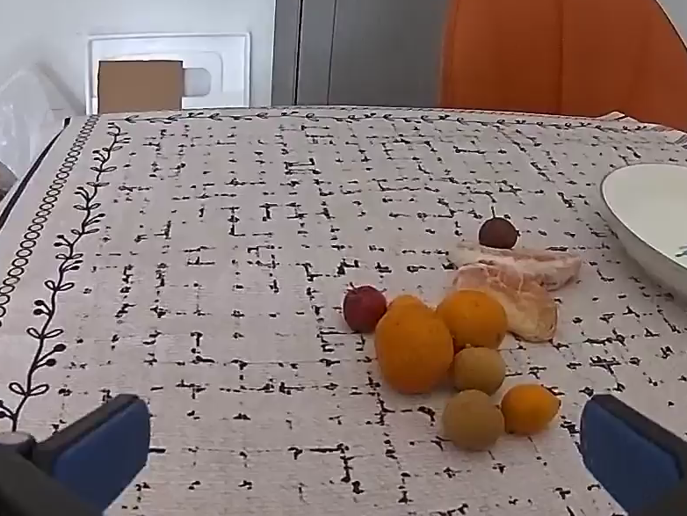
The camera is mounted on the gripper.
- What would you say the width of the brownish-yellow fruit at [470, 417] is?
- approximately 28 millimetres
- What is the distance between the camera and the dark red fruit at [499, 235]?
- approximately 437 millimetres
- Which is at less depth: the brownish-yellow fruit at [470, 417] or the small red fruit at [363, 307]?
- the brownish-yellow fruit
